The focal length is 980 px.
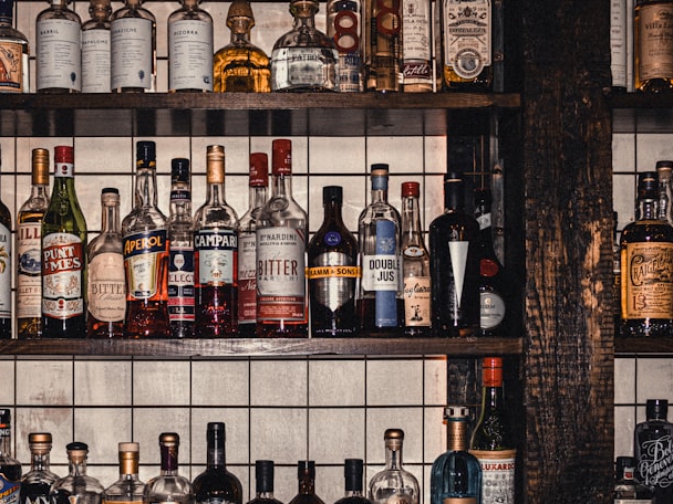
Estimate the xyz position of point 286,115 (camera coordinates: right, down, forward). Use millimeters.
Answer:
(-94, -254, 1816)

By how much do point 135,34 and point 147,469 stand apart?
900mm

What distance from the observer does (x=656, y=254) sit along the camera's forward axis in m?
1.84

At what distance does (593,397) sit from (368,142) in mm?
733

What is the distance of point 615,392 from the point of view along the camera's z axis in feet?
7.04

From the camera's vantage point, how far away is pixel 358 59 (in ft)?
6.17

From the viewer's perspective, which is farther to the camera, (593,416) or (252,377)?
(252,377)

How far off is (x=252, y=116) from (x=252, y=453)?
0.73m

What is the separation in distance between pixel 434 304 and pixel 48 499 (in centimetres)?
81

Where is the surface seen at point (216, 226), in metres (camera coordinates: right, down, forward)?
(-0.22, -0.05, 1.81)

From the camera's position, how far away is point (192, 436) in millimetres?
2054

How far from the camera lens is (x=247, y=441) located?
2064 millimetres

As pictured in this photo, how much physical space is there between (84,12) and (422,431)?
116 cm

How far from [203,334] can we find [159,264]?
153mm

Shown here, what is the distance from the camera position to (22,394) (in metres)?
2.03

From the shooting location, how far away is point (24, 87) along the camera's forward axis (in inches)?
74.5

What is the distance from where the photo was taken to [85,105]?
5.61 feet

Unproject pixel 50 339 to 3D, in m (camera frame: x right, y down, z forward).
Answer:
(-0.50, 0.15, 1.66)

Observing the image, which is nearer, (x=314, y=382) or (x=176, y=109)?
(x=176, y=109)

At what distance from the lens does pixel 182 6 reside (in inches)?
73.3
